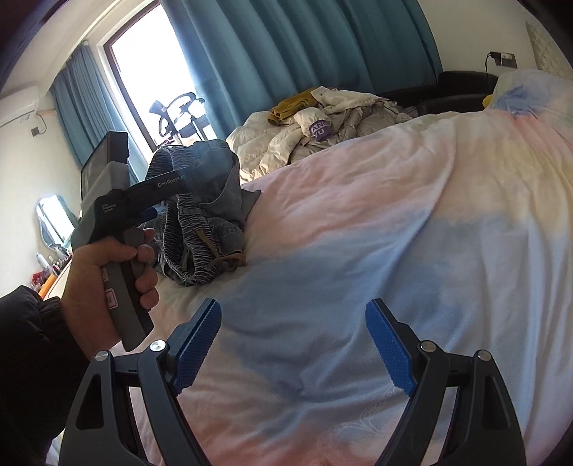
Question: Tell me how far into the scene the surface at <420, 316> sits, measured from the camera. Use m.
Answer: 0.161

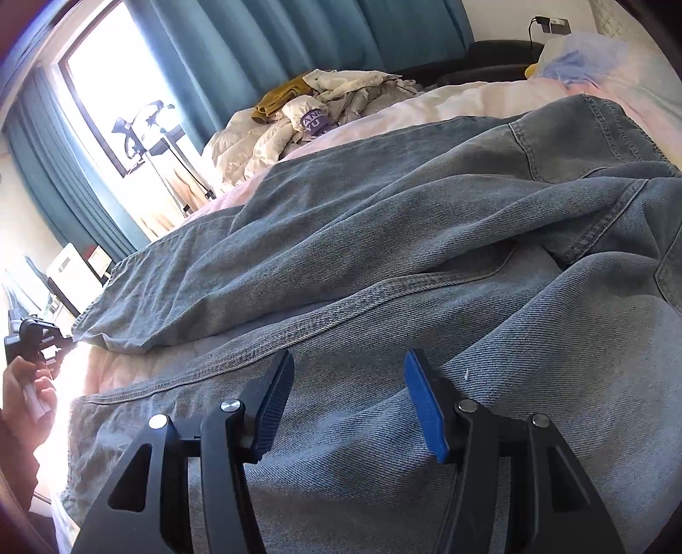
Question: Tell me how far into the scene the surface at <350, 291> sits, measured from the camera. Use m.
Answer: 0.177

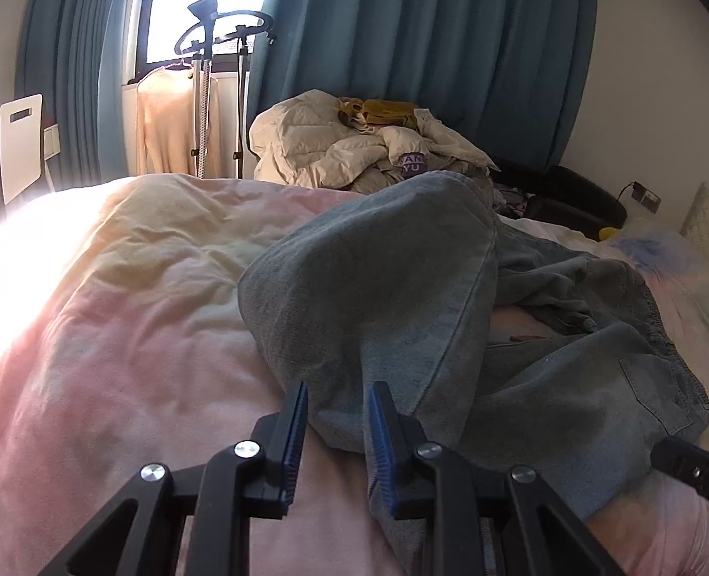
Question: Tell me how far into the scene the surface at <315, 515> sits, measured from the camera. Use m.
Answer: 0.153

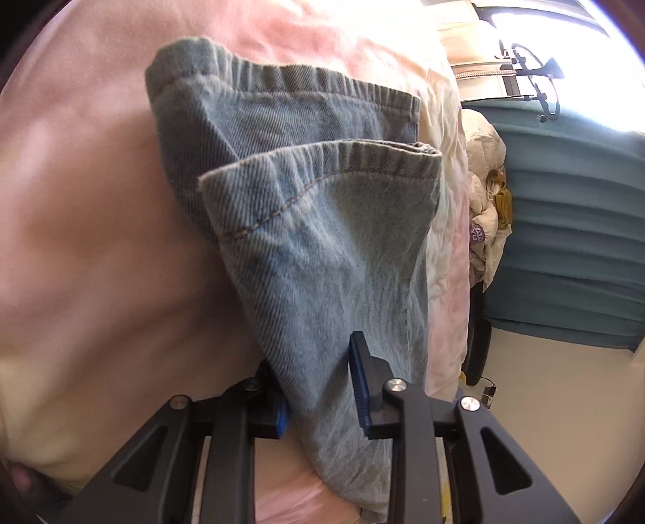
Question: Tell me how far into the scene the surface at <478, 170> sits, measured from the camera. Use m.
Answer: 0.848

